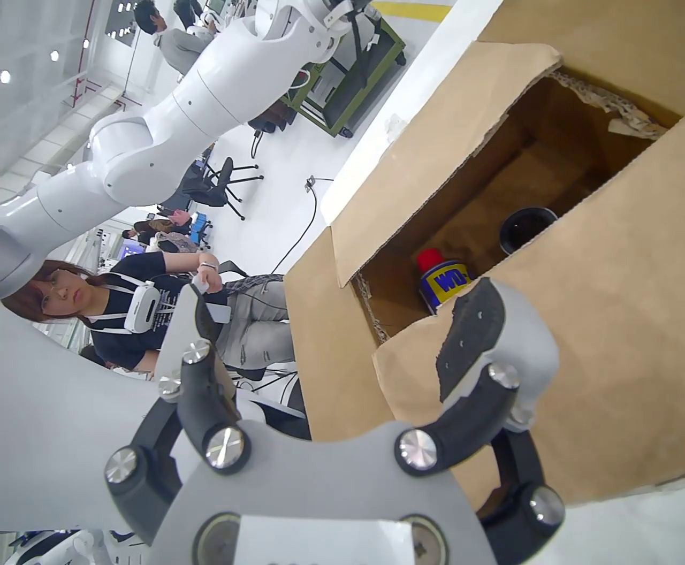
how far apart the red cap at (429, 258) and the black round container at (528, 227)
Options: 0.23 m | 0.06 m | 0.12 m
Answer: 0.12 m
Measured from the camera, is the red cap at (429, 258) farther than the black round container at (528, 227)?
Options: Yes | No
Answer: Yes
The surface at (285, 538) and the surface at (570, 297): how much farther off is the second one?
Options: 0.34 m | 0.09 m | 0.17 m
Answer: 0.09 m
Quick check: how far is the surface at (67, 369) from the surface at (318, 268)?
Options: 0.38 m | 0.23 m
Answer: 0.38 m
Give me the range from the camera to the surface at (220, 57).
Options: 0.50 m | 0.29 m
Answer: 0.29 m
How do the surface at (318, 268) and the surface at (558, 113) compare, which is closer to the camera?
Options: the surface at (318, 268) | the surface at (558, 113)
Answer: the surface at (558, 113)
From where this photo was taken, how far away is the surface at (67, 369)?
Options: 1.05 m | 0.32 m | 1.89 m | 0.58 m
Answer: 0.32 m
